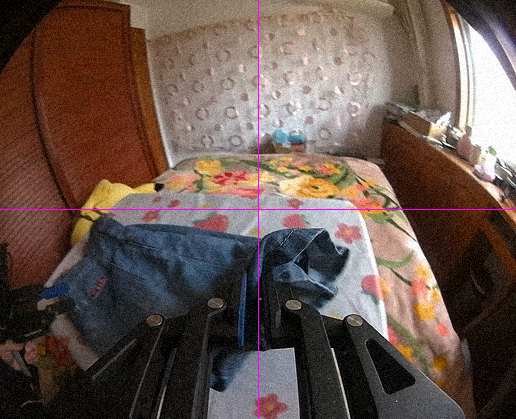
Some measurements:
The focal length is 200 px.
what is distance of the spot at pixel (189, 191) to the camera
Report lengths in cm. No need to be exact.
109 cm
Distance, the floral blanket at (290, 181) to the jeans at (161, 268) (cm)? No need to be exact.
93 cm
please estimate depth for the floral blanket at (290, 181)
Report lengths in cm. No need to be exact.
110 cm
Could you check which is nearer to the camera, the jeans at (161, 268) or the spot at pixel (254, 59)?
The jeans at (161, 268)
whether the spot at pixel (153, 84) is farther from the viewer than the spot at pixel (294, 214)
Yep
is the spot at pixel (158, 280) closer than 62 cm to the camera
Yep
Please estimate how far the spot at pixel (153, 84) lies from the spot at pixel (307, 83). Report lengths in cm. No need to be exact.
168 cm
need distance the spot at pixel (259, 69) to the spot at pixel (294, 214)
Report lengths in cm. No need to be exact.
180 cm
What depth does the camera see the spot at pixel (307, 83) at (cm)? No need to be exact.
157 cm
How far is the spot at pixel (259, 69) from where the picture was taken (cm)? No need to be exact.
155 cm
